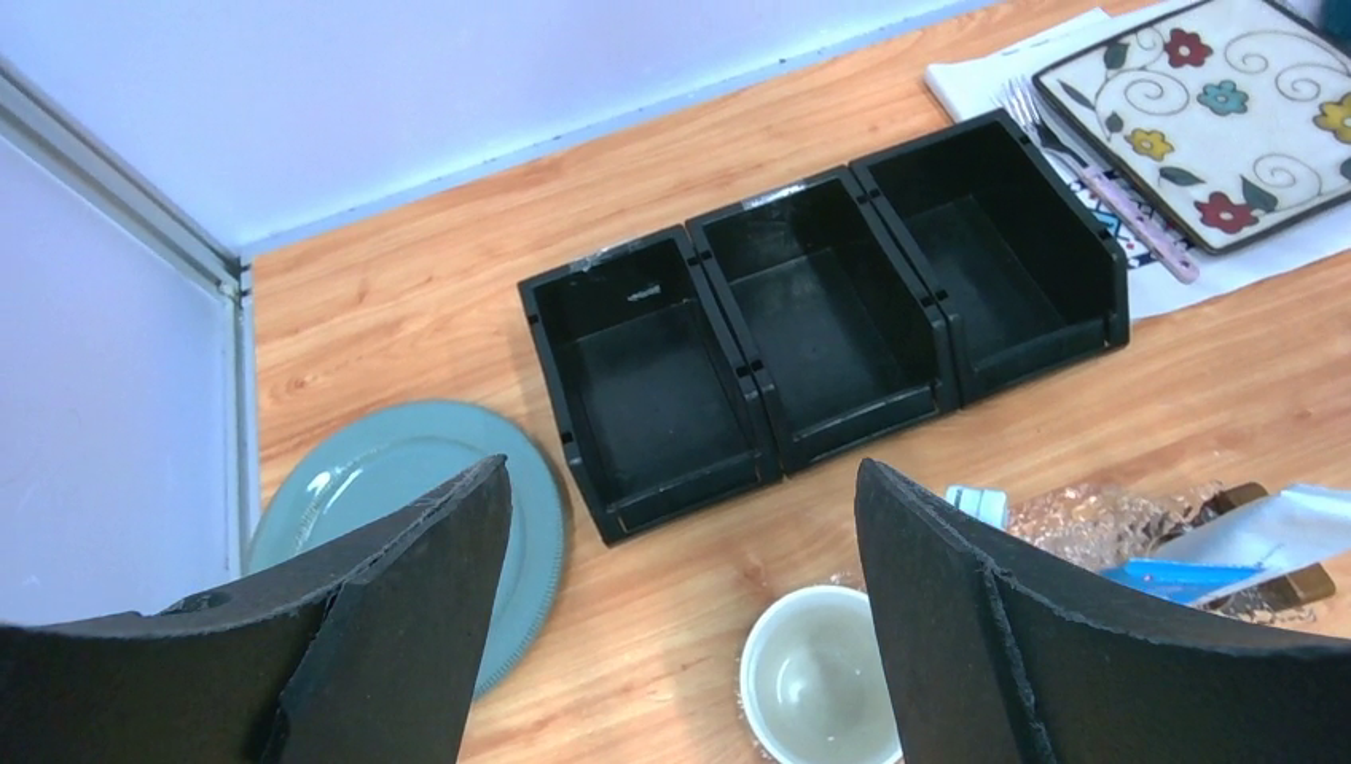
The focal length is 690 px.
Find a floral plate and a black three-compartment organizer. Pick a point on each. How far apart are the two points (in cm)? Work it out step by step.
Floral plate: at (1208, 96), depth ≈ 54.4 cm
Black three-compartment organizer: at (808, 319), depth ≈ 51.3 cm
Gap across the image ≈ 37.4 cm
Depth gap = 54.4 - 51.3 = 3.1 cm
Distance = √(gap across the image² + depth gap²) = √(37.4² + 3.1²) = 37.5 cm
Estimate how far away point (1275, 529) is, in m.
0.266
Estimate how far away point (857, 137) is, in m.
0.588
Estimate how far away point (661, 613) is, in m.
0.435
